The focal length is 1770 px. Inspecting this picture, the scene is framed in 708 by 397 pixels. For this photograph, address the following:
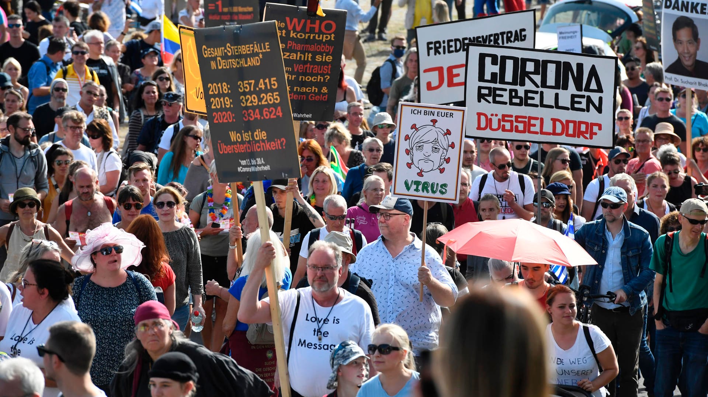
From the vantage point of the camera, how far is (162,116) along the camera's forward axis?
23156mm

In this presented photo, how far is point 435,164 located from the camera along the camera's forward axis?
14742mm

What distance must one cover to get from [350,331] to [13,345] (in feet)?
7.01

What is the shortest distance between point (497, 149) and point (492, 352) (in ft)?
47.2

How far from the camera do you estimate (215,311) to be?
663 inches

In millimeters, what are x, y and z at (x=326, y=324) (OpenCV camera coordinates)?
(-176, 802, 11242)

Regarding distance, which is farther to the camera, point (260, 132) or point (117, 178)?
point (117, 178)

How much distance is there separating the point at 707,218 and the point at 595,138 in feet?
4.45

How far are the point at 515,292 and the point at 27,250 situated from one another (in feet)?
30.9

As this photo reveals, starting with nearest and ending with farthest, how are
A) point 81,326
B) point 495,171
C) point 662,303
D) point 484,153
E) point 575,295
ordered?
point 81,326
point 575,295
point 662,303
point 495,171
point 484,153

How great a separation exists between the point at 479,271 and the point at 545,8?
120 ft

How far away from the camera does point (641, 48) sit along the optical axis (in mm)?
35750

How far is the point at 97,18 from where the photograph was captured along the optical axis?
31.2 m

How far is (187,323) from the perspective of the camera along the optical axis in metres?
15.6

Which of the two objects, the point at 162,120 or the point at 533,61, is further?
the point at 162,120

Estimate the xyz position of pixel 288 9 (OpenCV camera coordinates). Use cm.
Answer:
(-54, -158, 1480)

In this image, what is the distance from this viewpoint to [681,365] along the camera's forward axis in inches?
629

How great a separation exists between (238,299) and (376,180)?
13.4 ft

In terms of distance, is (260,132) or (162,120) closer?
(260,132)

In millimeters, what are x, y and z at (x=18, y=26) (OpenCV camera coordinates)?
(-5563, -2847, 29391)

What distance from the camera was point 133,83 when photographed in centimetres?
3097

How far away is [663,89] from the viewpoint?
25.7 m

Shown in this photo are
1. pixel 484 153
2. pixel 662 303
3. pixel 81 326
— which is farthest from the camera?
pixel 484 153
